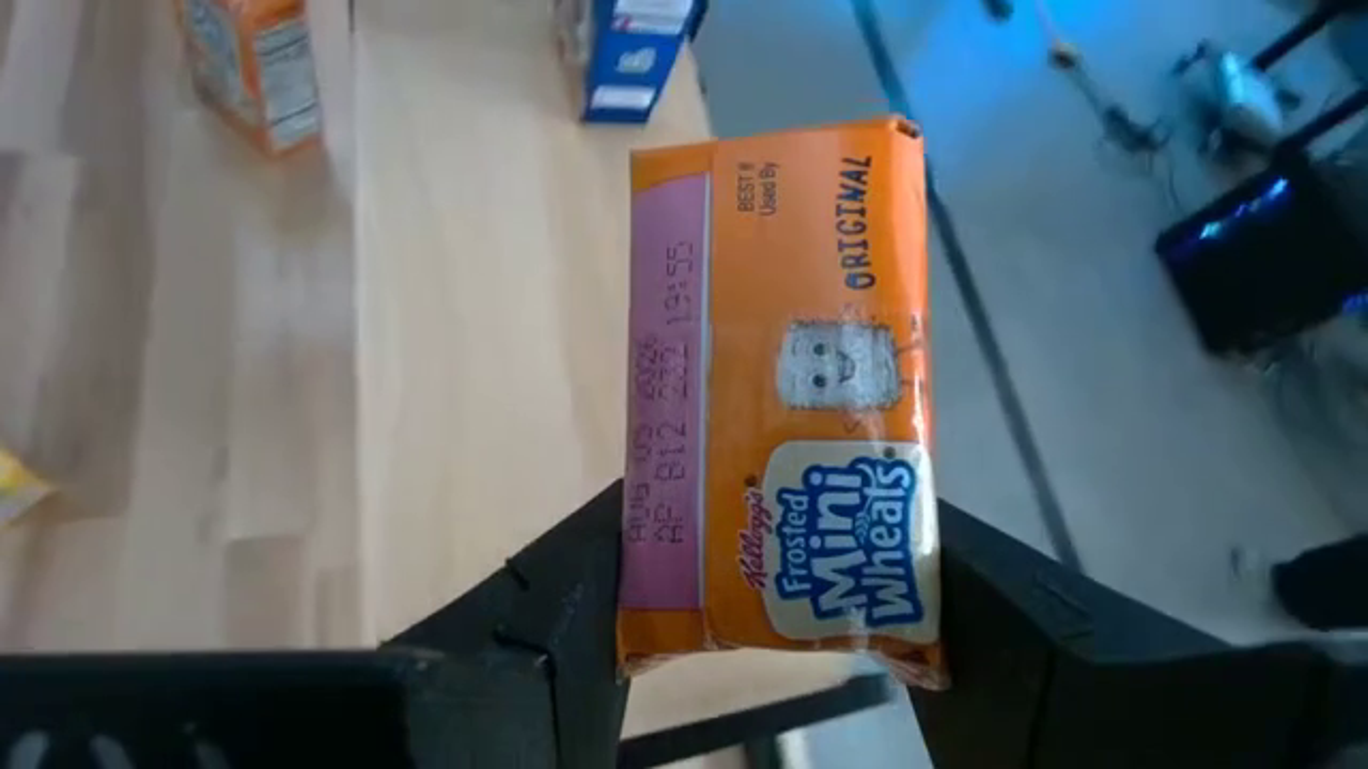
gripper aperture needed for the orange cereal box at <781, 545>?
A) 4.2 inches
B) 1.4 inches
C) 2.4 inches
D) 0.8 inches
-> B
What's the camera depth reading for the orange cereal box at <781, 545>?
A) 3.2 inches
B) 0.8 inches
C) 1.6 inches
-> A
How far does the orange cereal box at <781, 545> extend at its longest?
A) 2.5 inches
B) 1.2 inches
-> A
